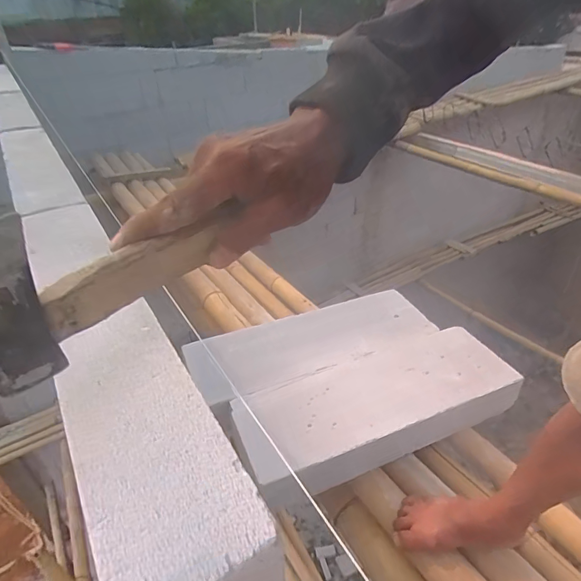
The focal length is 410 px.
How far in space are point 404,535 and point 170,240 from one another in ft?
2.227

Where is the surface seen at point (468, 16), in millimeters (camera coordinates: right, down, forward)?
(123, -189, 285)

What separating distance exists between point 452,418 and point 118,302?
0.761 m

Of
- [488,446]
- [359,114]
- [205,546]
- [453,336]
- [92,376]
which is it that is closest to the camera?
[205,546]

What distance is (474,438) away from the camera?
858 millimetres

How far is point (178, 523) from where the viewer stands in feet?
0.815

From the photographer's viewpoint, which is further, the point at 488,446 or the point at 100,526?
the point at 488,446

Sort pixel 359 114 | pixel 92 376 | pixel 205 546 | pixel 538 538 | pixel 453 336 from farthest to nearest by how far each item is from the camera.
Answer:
pixel 453 336 > pixel 538 538 > pixel 92 376 > pixel 359 114 > pixel 205 546

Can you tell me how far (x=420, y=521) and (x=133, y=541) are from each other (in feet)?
1.945

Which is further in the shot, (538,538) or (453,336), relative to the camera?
(453,336)

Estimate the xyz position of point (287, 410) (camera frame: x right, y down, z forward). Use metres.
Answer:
(-0.007, 0.232, 0.800)

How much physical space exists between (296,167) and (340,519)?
2.492 ft

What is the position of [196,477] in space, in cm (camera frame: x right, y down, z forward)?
(-6.2, 12.3, 27.2)

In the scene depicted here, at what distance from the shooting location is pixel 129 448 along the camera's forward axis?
29.0cm

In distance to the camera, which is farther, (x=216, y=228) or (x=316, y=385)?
(x=316, y=385)

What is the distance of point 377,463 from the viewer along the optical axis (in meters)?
0.776

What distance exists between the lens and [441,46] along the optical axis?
0.286 meters

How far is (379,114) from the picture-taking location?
0.281m

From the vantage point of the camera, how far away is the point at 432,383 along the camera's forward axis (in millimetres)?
853

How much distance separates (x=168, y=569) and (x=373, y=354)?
0.744 metres

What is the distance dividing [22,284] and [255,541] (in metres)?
0.188

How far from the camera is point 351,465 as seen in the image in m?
0.744

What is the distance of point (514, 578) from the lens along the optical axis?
652 millimetres
